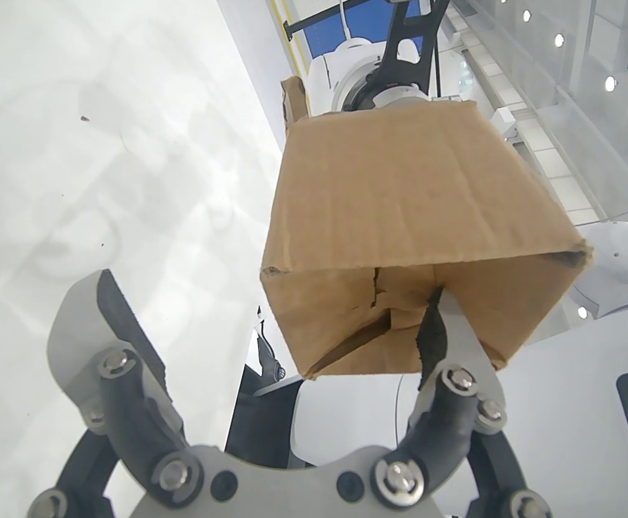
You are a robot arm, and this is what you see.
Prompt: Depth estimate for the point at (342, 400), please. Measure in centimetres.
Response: 48.7 centimetres

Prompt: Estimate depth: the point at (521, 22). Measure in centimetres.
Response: 498.7 centimetres

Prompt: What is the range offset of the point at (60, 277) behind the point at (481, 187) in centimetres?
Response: 11.0 centimetres

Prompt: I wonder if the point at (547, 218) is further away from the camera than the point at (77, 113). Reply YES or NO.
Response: NO

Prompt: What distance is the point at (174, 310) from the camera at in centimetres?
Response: 30.6 centimetres

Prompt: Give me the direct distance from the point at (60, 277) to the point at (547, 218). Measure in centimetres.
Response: 27.6 centimetres

